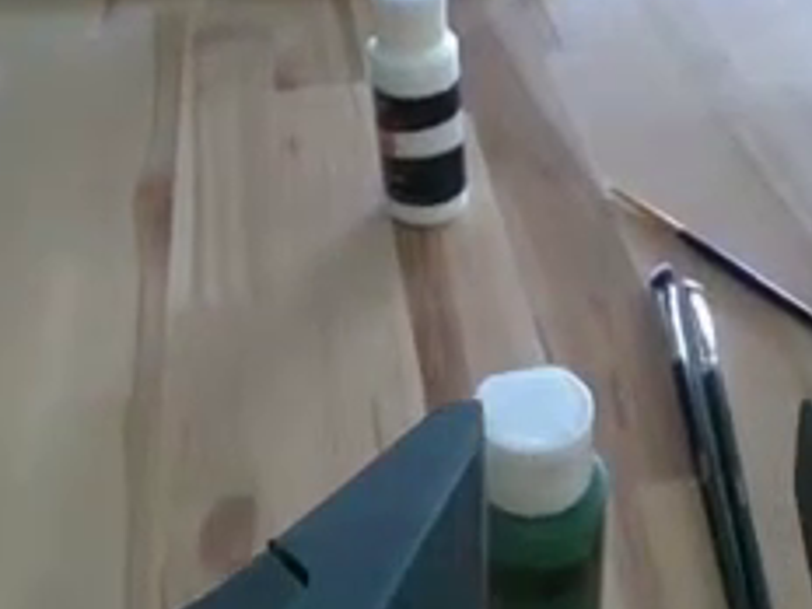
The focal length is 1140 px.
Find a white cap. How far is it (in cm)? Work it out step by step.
Position in the image: (537, 400)
Endpoints: (532, 368), (547, 511)
Apparent size = √((547 - 532)² + (511 - 368)²) = 144 px
Real size ≈ 3.1 cm
Depth = focal length · real size / apparent size = 1140 · 3.1 / 144 = 24.5 cm
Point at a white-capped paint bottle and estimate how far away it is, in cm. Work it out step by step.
Position in the image: (411, 47)
Endpoints: (376, 103), (459, 91)
Apparent size = √((459 - 376)² + (103 - 91)²) = 84 px
Real size ≈ 3.1 cm
Depth = focal length · real size / apparent size = 1140 · 3.1 / 84 = 42.1 cm
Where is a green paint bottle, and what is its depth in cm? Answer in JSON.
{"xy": [544, 470], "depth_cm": 24.2}
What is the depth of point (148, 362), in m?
0.399
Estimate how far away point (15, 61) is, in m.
0.568
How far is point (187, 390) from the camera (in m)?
0.388
